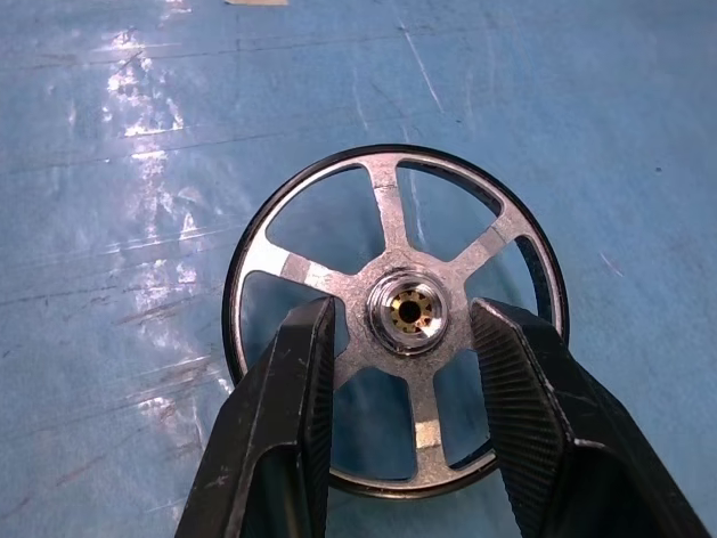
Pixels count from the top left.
What is the distance between the camera and the surface at (x=234, y=345)? Measure in inches. Round it.

4 inches.

Identify whichever of the surface at (x=514, y=498) and the surface at (x=586, y=352) lies farther from the camera.

The surface at (x=586, y=352).

Depth reading at the surface at (x=383, y=211)? Measure in inches. Round it.

4 inches.

Find which of the surface at (x=261, y=236) and the surface at (x=195, y=323) lies farther from the camera.

The surface at (x=195, y=323).

distance the surface at (x=383, y=211) and the surface at (x=586, y=352)
Measure in inches. Round it.

4 inches.

